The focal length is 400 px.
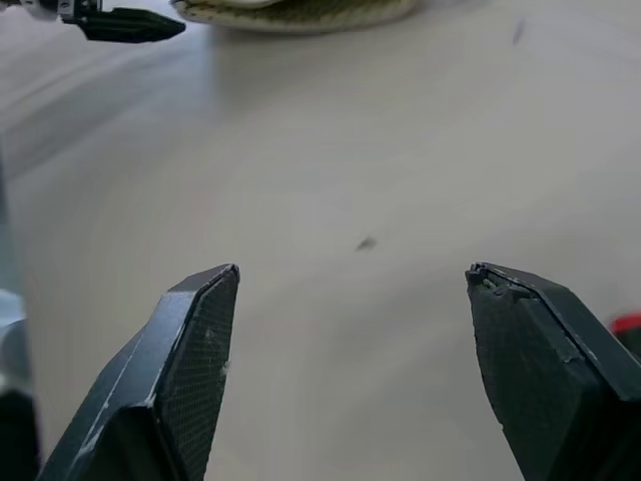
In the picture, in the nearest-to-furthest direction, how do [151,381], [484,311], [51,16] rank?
[151,381]
[484,311]
[51,16]

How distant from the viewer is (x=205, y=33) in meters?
0.354

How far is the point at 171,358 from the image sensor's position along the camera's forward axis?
0.062 meters

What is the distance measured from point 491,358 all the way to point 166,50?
1.222ft

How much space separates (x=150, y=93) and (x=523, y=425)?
13.26 inches

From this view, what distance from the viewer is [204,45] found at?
1.124 ft

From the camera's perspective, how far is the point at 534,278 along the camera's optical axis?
80 millimetres

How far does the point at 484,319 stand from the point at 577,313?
2.6cm

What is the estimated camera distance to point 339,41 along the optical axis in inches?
11.85

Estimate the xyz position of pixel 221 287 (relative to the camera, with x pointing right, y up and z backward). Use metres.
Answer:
(-0.021, -0.010, -0.087)

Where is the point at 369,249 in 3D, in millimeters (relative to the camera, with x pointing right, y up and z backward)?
(24, -4, -176)

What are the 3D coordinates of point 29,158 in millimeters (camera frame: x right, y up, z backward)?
(-217, 62, -296)

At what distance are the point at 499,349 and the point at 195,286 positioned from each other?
0.064 metres

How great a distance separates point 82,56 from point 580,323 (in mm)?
457

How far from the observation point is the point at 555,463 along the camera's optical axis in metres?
0.063

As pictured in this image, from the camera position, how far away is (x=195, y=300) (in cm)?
7.4

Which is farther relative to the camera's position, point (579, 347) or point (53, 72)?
point (53, 72)

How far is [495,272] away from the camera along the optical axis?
8.8 centimetres

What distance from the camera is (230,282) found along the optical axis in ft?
0.313

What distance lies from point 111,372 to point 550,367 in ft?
0.230

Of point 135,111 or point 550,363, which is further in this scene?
point 135,111

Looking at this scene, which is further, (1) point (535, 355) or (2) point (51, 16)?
(2) point (51, 16)

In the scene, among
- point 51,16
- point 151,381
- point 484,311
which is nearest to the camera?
point 151,381
